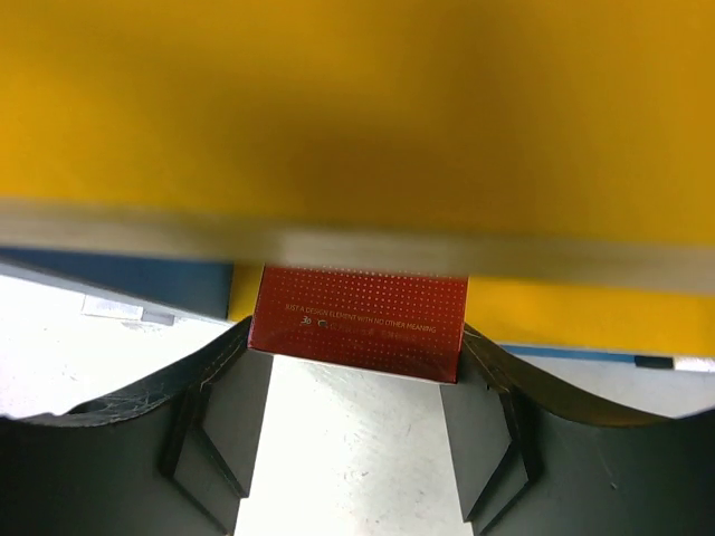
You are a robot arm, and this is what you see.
The arm's lateral step to align the jaws with the red box seen at 398,324 is 1.4 centimeters to the right.
